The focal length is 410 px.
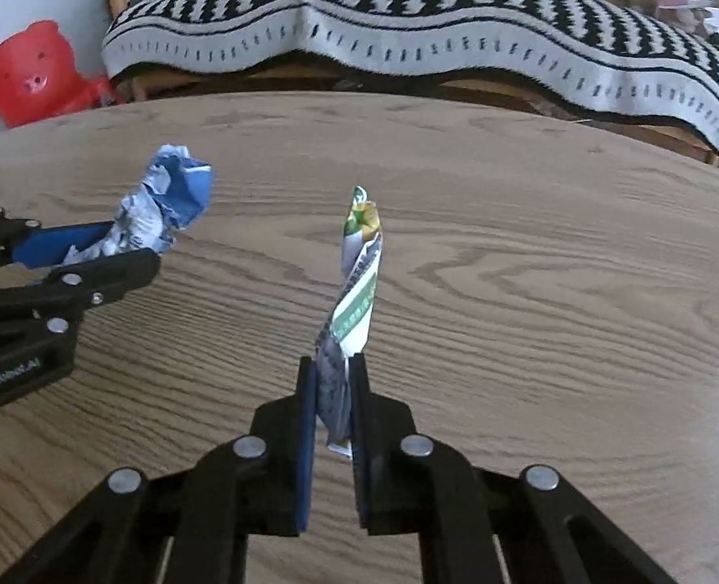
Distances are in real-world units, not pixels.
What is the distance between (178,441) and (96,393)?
0.188 ft

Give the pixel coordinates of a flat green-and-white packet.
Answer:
(355, 288)

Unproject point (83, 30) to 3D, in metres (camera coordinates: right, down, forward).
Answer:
(-1.039, -0.990, 1.015)

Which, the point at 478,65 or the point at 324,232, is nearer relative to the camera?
the point at 324,232

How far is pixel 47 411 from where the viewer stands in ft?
0.526

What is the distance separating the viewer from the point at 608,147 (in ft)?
0.958

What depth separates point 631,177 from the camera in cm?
26.5

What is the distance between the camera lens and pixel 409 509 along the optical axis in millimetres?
66

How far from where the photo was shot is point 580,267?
0.210 meters

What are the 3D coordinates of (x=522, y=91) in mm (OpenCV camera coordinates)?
(334, -393, 686)

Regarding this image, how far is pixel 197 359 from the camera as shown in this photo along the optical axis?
0.183 metres

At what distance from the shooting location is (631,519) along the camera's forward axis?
0.124m

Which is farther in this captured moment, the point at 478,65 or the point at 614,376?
the point at 478,65

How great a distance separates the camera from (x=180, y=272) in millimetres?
218

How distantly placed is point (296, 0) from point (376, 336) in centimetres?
77.8

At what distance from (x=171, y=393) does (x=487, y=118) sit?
1.037 ft

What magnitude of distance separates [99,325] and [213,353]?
7.8cm

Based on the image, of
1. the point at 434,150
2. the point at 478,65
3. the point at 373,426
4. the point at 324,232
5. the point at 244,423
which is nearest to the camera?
the point at 373,426
